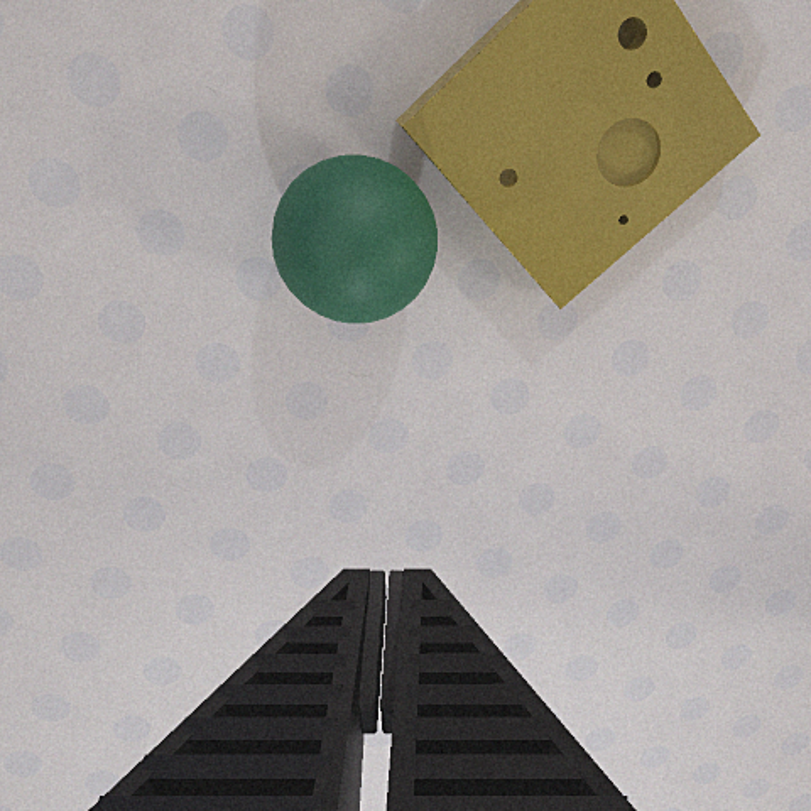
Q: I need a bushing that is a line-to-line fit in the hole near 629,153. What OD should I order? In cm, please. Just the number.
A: 2.8
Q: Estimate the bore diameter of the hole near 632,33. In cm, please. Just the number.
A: 1.2
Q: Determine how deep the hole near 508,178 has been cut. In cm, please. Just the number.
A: 0.5
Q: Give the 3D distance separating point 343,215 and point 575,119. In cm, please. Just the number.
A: 10.8
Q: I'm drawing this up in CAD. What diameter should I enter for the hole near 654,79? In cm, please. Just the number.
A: 0.7
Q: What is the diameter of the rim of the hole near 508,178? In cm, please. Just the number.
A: 0.8
